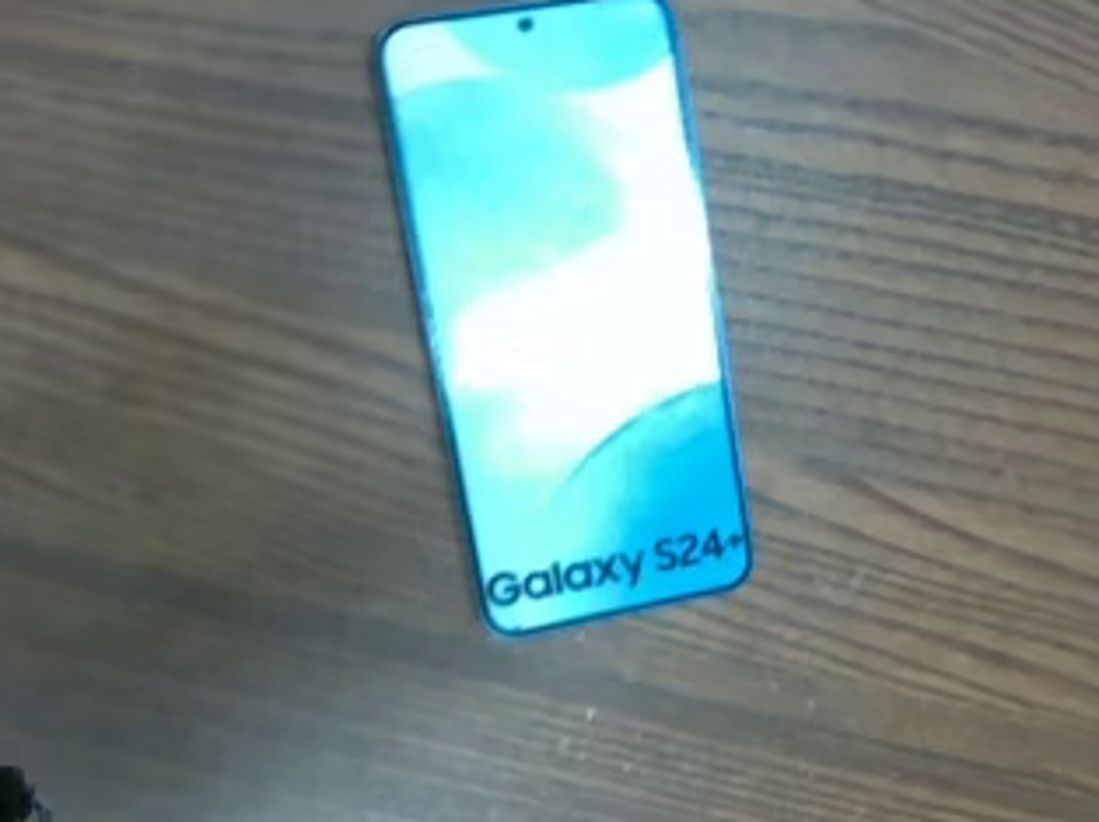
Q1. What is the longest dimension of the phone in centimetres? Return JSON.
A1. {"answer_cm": 15.6}

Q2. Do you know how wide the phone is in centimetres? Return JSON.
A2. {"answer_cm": 7.6}

